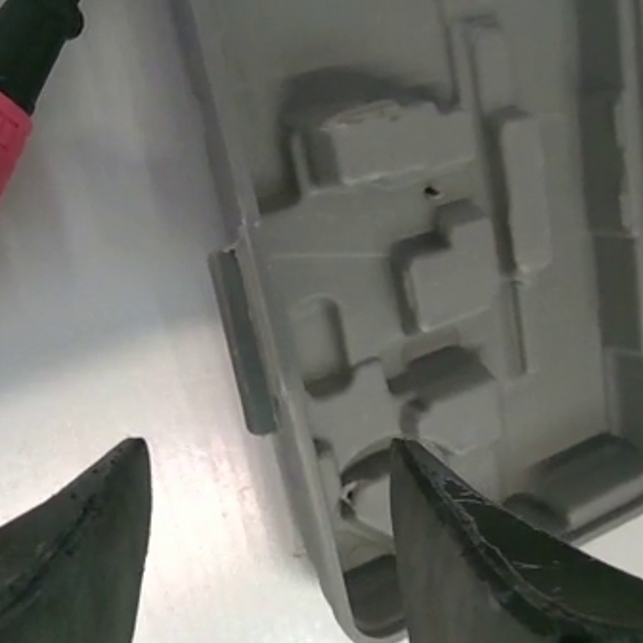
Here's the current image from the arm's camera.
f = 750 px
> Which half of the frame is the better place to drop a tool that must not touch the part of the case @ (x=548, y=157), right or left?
left
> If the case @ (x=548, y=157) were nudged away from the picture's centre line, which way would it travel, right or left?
right
